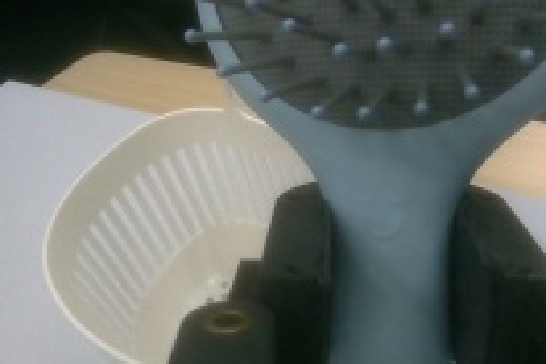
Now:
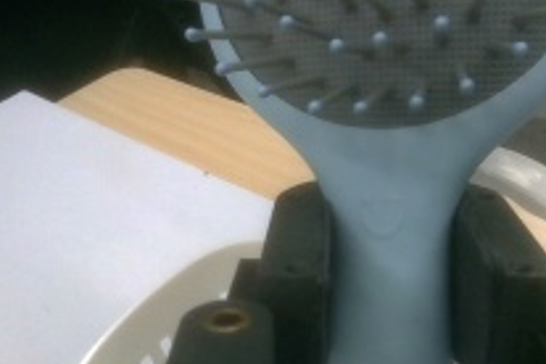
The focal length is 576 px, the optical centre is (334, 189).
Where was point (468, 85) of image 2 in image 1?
moved
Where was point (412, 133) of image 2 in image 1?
moved
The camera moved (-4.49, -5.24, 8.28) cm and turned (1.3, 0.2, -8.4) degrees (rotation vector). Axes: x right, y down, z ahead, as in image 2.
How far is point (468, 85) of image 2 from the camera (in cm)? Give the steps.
Match in image 1: it moved, so can't triangulate
Depth ≈ 8.3 cm
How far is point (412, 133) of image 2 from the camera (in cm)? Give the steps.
Match in image 1: it moved, so can't triangulate
Depth ≈ 8.8 cm
